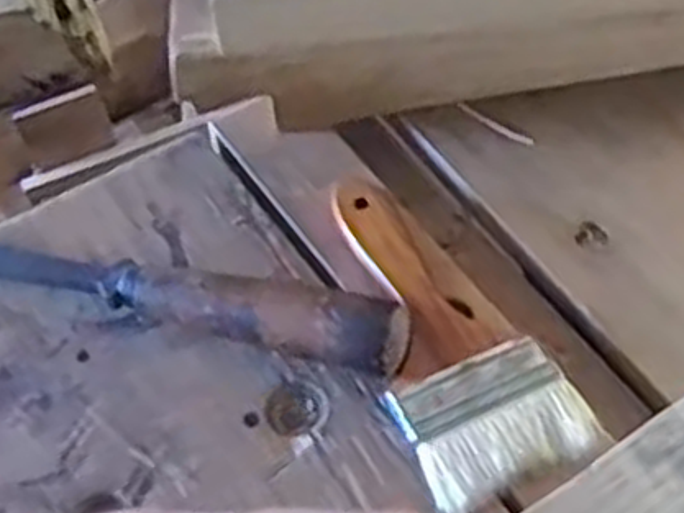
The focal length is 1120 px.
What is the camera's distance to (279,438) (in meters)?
0.49

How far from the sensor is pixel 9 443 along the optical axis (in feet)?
1.65

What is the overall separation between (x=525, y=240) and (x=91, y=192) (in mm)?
223

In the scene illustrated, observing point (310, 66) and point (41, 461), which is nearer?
point (41, 461)

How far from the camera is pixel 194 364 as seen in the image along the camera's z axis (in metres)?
0.52

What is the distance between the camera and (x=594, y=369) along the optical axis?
20.80 inches

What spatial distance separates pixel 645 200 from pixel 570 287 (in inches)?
2.70

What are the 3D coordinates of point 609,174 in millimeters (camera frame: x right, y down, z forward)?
(137, -42, 571)

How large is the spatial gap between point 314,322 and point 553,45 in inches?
7.66

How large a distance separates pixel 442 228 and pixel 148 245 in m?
0.15

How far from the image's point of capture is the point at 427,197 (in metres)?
0.59

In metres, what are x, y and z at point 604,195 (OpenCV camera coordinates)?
(0.133, -0.031, 0.563)

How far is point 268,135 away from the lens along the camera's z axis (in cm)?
60.5

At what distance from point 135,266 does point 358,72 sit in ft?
0.47

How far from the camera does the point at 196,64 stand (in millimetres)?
548

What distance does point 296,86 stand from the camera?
572 mm

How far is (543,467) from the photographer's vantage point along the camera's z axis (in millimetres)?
460

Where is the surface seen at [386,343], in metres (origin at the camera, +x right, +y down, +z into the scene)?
(0.019, 0.038, 0.481)

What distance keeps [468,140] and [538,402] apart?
0.559 feet
